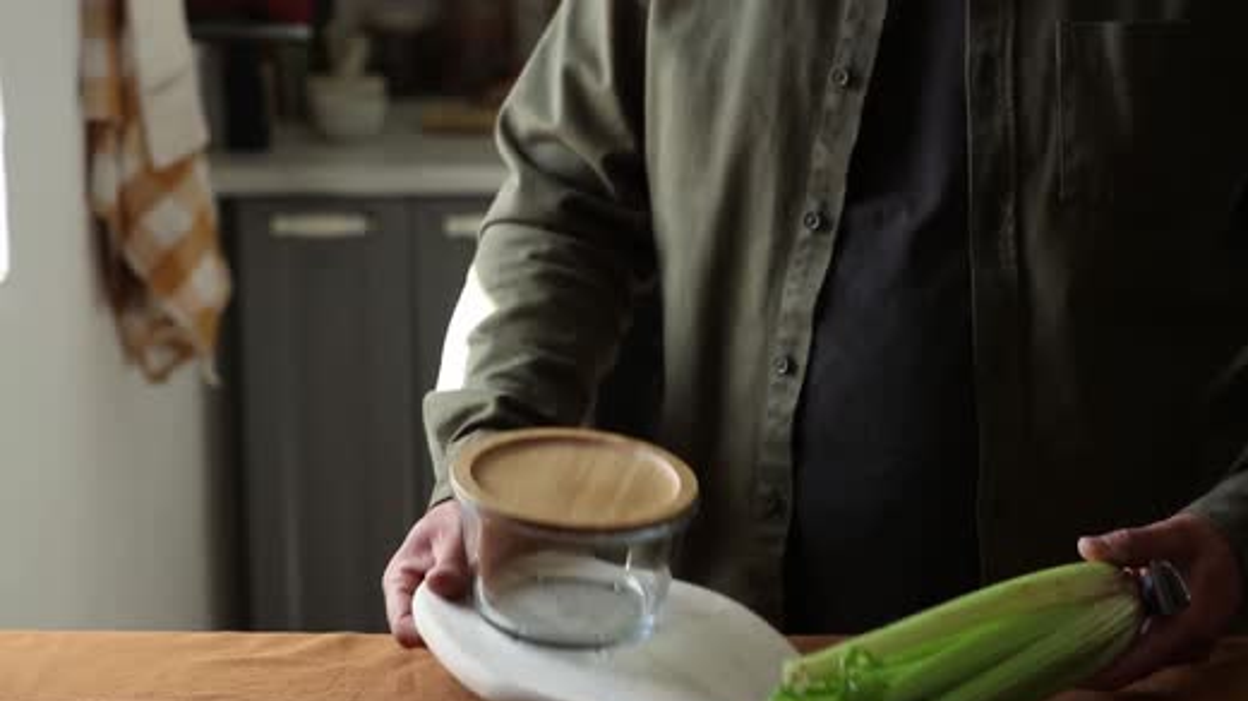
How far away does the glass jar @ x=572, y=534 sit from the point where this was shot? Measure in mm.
1582
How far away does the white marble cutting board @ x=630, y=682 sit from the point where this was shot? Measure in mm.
1608
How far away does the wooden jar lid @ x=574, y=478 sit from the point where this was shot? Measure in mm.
1642
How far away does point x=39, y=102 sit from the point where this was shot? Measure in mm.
2671
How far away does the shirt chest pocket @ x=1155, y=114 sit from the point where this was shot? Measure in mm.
1898
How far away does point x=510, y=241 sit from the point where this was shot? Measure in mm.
2023
